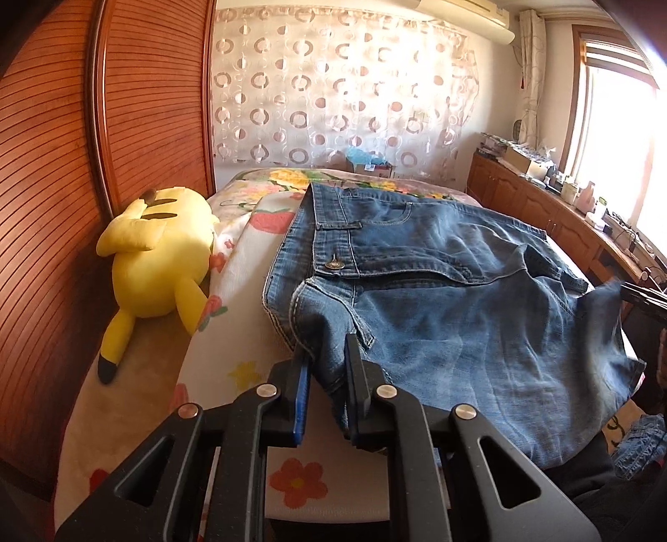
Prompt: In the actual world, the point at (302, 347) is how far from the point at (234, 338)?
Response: Straight line: 11.3 centimeters.

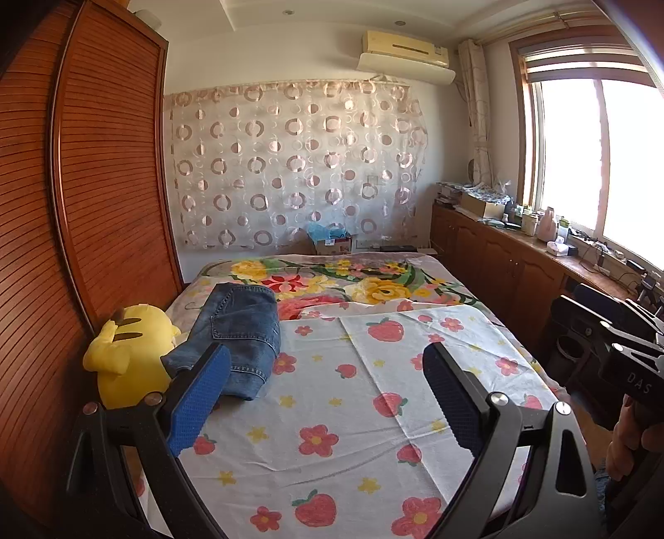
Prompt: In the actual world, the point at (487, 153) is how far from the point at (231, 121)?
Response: Straight line: 211.5 centimeters.

